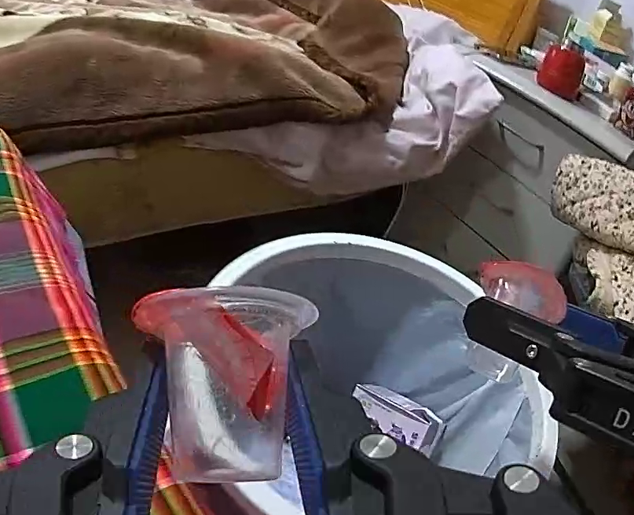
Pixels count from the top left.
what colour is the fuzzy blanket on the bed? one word brown
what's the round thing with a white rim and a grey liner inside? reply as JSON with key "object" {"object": "trash bin"}
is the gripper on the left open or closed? It's partly open, with its jaws around a clear plastic cup.
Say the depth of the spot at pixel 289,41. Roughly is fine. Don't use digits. Ninety-five centimetres
